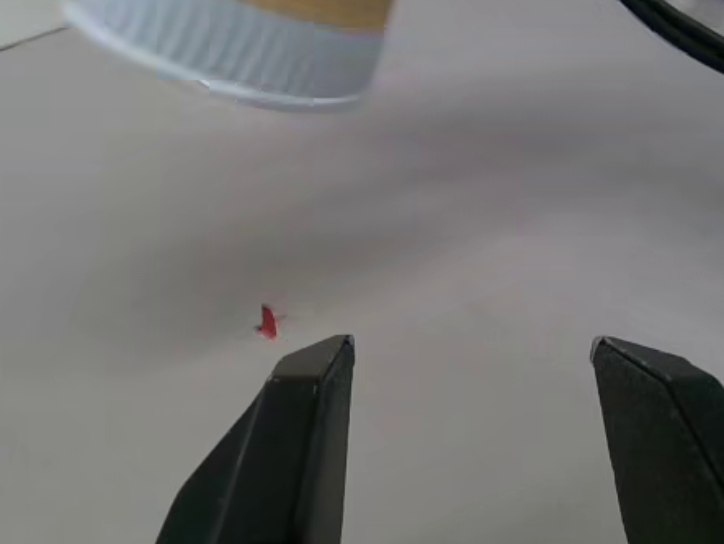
Prompt: what is distance between point [665, 536] and point [621, 453]
I need it in millimetres.
Response: 16

Prompt: closest to cam between point [621, 453] and point [715, 219]?
Response: point [621, 453]

Prompt: Say the depth of point [665, 536]. I need it in millimetres.
Response: 69

Prompt: Please compute the straight-line distance between point [718, 454] and point [715, 219]. I need it in millimetres.
Response: 314

Prompt: Estimate how far from the lens point [311, 322] is. I need it in millimetres.
Response: 239

